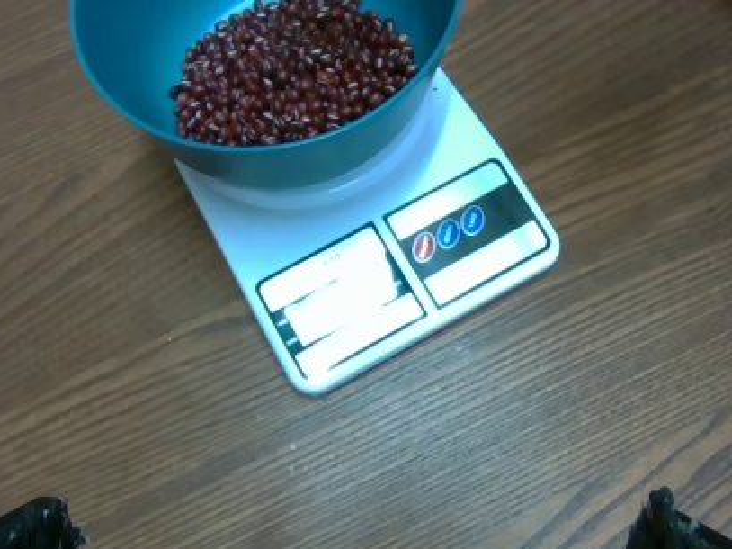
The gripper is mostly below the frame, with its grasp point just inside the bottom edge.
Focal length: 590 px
Relative to the jaws, the side-to-side position of the scale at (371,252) is 6 millimetres to the right.
